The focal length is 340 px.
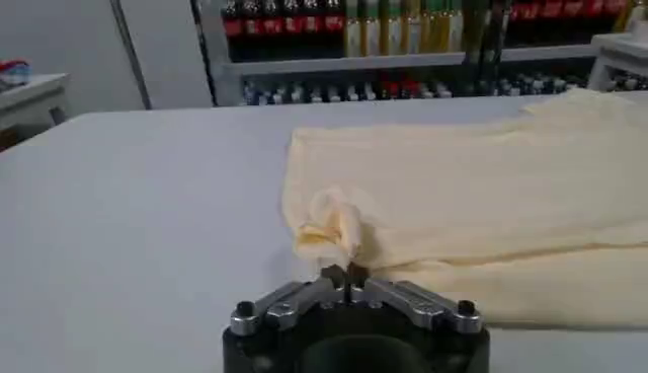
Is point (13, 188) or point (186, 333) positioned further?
point (13, 188)

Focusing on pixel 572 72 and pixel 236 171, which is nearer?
pixel 236 171

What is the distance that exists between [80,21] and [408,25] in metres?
1.665

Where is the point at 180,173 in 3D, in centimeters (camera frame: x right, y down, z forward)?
(-14.5, -1.7, 33.6)

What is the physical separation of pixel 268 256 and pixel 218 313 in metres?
0.052

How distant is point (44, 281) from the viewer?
0.222 metres

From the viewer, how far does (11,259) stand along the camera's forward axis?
0.791 feet

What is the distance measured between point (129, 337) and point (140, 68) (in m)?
2.018

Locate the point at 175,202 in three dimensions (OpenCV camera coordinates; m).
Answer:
(-0.132, 0.010, 0.294)

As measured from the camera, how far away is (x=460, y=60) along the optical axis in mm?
1226

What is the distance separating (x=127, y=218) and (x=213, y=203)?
0.070 m

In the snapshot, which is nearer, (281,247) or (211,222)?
(281,247)

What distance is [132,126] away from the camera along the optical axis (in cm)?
45.0

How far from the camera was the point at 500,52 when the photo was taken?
1.121 m

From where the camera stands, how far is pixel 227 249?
240mm

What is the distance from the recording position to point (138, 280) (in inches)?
8.62

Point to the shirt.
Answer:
(330, 235)

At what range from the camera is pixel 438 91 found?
1.270 m
